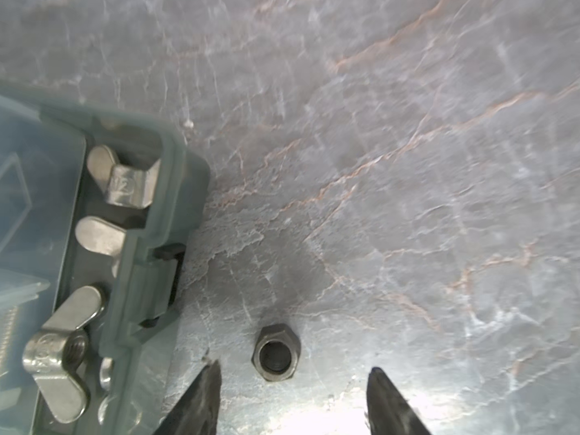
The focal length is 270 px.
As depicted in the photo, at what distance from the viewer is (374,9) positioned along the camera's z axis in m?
0.135

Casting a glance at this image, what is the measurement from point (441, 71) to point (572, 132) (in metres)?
0.068

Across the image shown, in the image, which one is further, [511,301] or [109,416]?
[511,301]

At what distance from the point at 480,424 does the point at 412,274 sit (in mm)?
76

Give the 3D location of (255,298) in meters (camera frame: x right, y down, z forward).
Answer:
(-0.017, 0.038, 0.136)

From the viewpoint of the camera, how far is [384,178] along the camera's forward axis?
13.4 centimetres

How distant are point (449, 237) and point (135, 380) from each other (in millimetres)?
144

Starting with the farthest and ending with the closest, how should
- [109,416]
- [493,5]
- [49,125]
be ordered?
1. [493,5]
2. [49,125]
3. [109,416]

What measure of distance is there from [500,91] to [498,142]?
0.076 feet

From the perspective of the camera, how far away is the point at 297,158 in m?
0.136

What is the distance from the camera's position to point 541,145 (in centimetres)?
13.1

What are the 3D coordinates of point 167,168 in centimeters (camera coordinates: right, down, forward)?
(-4.0, -1.5, 9.0)

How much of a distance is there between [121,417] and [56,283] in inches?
3.05

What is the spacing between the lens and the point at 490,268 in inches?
5.16

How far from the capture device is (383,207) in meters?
0.134

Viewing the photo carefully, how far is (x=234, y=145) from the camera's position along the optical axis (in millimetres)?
137

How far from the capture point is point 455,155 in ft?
0.435

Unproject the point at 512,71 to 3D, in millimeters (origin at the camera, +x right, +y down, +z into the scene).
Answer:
(107, -66, 132)

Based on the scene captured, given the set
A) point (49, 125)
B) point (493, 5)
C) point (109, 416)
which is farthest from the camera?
point (493, 5)

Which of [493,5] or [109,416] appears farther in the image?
[493,5]

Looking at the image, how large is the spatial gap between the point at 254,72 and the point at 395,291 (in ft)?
0.402

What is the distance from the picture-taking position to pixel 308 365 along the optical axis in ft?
0.440
